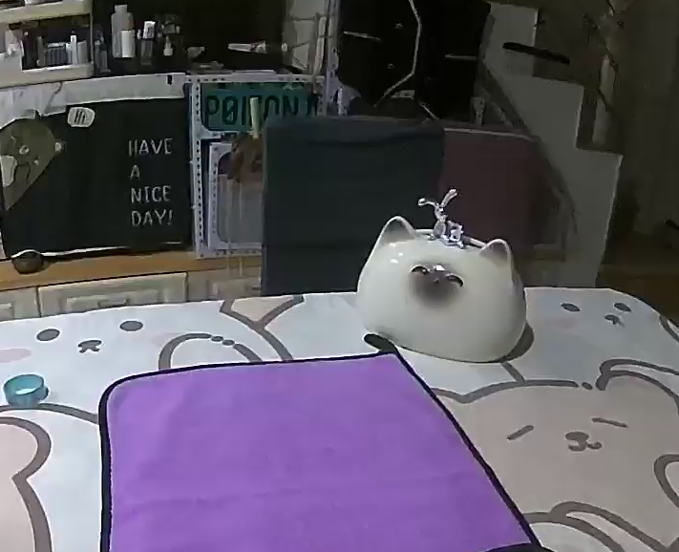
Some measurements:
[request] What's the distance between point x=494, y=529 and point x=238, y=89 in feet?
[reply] 6.3 feet
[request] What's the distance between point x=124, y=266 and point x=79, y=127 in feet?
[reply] 1.6 feet
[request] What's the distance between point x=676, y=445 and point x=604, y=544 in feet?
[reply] 0.6 feet
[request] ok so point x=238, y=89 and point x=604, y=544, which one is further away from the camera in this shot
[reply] point x=238, y=89
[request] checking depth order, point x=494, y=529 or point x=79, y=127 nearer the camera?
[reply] point x=494, y=529
